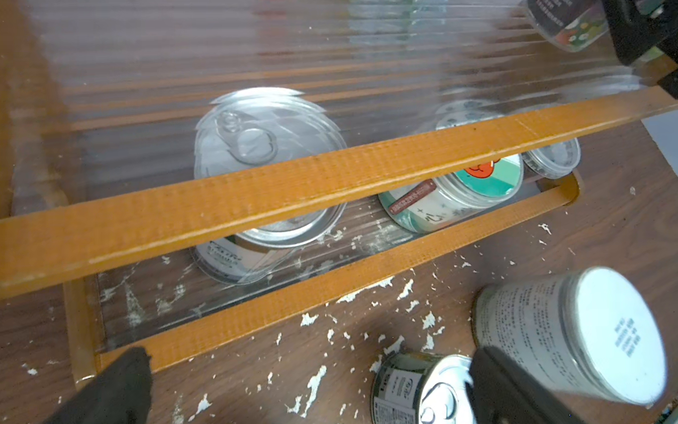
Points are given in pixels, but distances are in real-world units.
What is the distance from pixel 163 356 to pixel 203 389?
1.64 inches

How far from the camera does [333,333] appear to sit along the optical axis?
284mm

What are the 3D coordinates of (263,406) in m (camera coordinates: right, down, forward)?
(-0.055, 0.125, 0.249)

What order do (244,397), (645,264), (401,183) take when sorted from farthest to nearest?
(645,264) → (244,397) → (401,183)

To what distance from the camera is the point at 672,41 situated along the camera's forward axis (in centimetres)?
18.7

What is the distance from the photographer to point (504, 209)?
36.8cm

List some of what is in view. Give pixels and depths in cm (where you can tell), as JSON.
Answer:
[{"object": "tin", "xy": [274, 239], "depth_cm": 14.3}, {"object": "clear cup", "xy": [561, 4]}, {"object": "shelf", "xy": [236, 192], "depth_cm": 11.9}]

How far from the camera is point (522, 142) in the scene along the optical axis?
0.625 ft

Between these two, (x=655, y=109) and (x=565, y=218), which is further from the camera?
(x=565, y=218)

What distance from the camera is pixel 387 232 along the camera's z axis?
0.315 metres

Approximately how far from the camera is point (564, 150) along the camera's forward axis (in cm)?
33.8

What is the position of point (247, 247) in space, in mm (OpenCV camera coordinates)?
(-40, 14, 147)

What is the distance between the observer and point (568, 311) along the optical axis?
0.861 feet

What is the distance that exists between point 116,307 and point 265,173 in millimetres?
174

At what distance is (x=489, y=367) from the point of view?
0.095 metres

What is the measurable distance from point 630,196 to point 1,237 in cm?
64.7

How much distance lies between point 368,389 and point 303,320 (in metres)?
0.071

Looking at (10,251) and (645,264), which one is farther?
(645,264)
